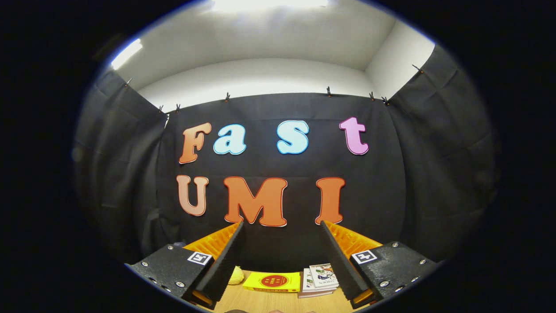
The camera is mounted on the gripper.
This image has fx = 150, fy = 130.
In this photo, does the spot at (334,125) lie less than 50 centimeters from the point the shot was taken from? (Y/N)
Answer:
N
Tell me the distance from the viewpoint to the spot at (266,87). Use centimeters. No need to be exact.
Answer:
The camera is 149 centimeters from the spot at (266,87).
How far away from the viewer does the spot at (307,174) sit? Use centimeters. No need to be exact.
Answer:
Around 77 centimeters.
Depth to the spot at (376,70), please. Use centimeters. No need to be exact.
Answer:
Close to 143 centimeters.
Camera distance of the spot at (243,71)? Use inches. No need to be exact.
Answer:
Maybe 63 inches.
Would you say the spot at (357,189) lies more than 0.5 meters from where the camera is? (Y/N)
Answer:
Y
